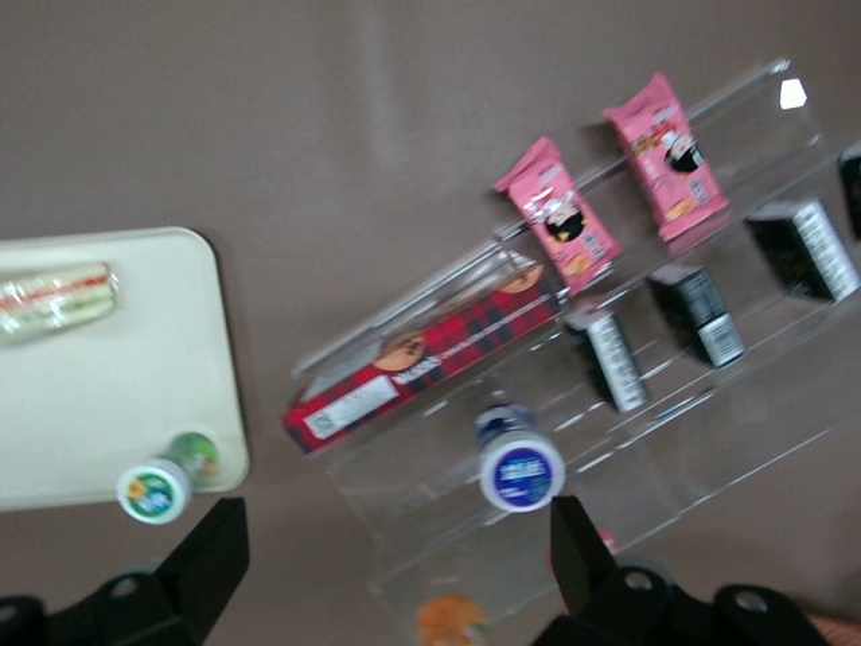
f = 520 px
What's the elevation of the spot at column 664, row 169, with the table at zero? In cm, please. 6.7
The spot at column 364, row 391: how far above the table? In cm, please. 11.2
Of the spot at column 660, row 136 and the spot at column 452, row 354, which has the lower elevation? spot at column 660, row 136
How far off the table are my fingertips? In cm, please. 35.9
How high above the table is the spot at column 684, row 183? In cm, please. 6.7
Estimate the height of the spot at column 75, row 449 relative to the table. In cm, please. 0.0
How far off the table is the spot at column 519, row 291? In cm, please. 11.3
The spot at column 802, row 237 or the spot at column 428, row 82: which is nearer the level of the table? spot at column 428, row 82
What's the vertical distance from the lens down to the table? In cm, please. 50.2
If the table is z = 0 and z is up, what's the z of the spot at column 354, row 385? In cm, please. 11.2
